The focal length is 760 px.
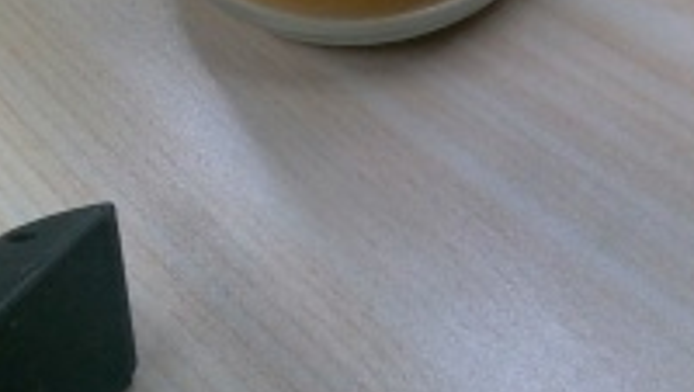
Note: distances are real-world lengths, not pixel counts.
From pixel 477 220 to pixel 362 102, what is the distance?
3.3 cm

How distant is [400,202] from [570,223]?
0.103 feet

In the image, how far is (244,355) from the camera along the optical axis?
0.128 metres

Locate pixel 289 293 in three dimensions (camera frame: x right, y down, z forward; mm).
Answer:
(-9, 17, 133)

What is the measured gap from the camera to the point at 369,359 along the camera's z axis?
126 mm

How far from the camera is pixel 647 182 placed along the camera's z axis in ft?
0.450

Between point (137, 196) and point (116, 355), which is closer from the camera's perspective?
point (116, 355)

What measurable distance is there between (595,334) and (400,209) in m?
0.041

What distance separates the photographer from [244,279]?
134mm

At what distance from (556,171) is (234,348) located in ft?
0.218

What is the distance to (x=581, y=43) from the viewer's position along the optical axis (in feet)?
0.509

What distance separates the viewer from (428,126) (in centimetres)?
14.6

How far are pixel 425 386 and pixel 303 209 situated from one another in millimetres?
38

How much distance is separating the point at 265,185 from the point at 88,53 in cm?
5.0

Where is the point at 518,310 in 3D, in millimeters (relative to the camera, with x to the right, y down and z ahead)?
(30, 20, 128)

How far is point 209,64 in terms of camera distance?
0.521 ft

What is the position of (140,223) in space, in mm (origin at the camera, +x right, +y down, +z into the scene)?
(-37, 5, 141)

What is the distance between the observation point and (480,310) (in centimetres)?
12.8

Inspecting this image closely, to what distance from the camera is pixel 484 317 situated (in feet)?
0.420

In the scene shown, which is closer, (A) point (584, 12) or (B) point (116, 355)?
(B) point (116, 355)

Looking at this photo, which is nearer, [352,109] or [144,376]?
[144,376]
